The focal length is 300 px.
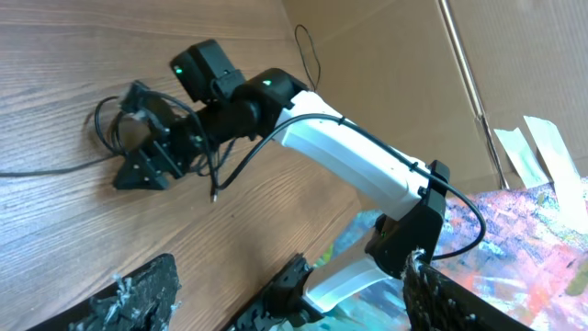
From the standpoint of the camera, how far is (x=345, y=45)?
93.4 cm

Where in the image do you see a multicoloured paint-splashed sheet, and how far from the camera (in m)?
[514, 240], 0.863 m

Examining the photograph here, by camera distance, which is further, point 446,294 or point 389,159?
point 389,159

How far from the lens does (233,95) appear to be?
0.360 m

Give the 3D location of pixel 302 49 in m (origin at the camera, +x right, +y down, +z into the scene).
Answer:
(0.027, -0.397, 1.016)

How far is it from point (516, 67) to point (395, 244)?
0.673 metres

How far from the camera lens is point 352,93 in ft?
3.183

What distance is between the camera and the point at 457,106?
820 mm

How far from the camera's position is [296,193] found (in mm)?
819

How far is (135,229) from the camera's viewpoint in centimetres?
48.5

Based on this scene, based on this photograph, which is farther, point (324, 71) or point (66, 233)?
point (324, 71)

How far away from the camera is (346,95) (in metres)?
0.982

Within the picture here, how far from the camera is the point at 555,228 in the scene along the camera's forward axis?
2.621ft

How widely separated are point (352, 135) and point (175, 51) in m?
0.475

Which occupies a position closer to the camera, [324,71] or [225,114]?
[225,114]

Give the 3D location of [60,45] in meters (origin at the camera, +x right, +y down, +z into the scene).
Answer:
(-0.370, -0.190, 0.466)

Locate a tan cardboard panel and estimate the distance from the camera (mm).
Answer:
(386, 55), 879 mm

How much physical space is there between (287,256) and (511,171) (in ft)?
2.106

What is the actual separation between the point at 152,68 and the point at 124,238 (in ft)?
1.061
